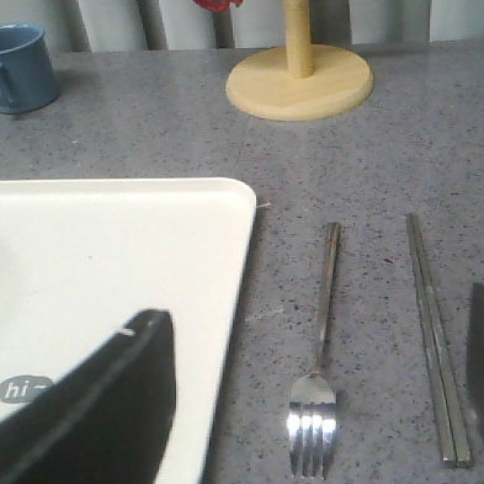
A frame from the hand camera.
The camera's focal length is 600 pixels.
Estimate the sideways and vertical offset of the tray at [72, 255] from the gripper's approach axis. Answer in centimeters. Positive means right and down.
-17.4, 12.6
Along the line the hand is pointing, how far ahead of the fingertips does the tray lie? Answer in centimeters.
28.2
